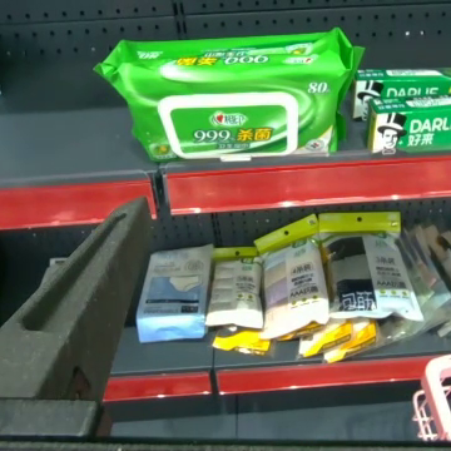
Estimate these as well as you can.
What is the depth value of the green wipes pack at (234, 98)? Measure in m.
0.332
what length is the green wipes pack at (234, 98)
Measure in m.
0.179
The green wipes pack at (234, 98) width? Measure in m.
0.103
